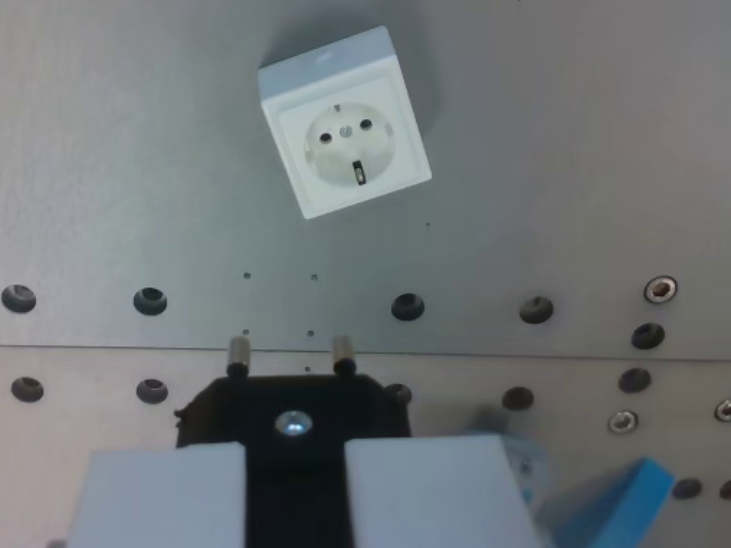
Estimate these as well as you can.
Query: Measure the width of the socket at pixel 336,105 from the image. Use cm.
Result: 6 centimeters
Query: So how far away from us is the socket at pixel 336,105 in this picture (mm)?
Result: 370 millimeters
